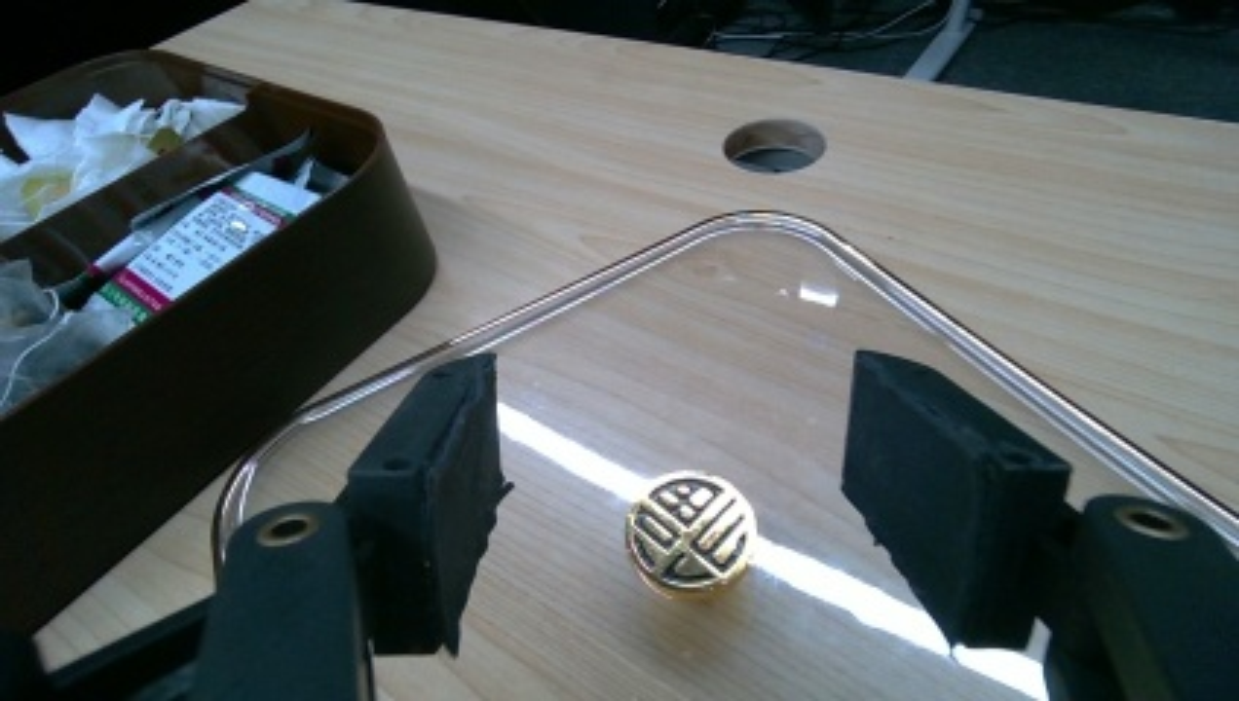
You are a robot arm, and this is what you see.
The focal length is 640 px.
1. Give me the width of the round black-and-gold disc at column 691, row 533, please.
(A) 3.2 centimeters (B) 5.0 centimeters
A
